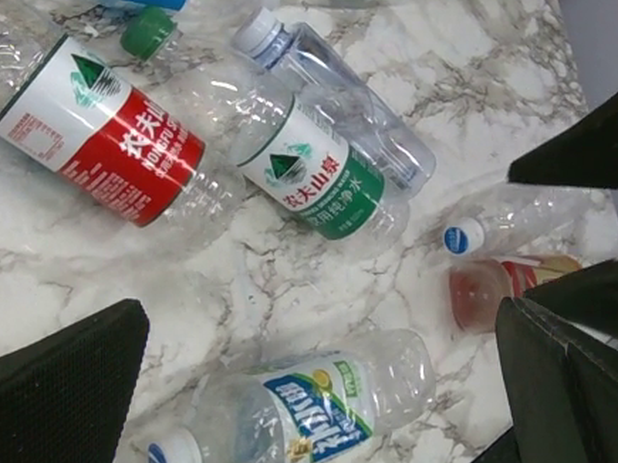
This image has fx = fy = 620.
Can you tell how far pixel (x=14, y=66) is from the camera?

0.320 metres

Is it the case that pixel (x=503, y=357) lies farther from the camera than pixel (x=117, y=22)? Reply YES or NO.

NO

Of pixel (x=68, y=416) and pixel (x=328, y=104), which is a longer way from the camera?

Pixel (x=328, y=104)

